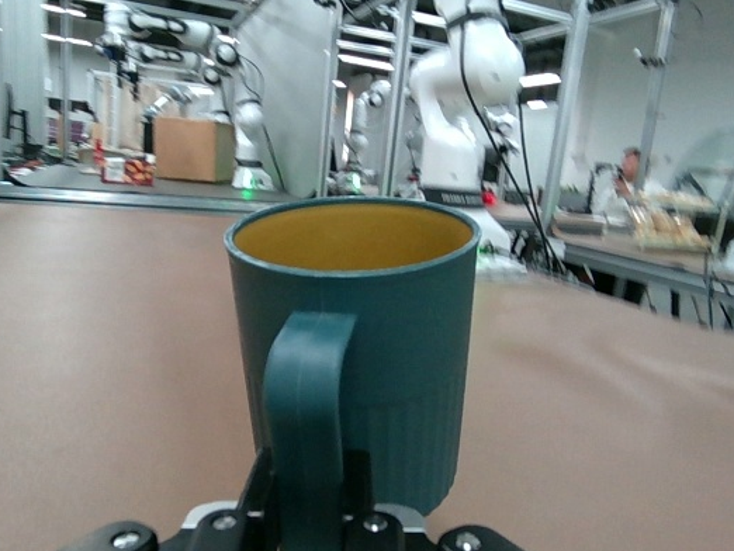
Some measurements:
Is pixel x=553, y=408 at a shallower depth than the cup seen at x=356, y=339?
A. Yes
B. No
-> B. No
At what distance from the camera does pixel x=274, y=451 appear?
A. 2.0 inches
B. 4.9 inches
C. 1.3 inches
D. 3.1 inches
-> B. 4.9 inches
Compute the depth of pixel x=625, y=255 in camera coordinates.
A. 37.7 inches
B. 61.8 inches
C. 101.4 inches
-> B. 61.8 inches
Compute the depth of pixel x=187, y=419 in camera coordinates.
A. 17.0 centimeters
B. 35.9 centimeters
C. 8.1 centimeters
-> B. 35.9 centimeters
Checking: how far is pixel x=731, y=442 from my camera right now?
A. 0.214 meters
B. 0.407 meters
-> B. 0.407 meters
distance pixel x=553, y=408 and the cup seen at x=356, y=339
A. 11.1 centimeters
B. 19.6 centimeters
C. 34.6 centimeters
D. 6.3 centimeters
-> C. 34.6 centimeters
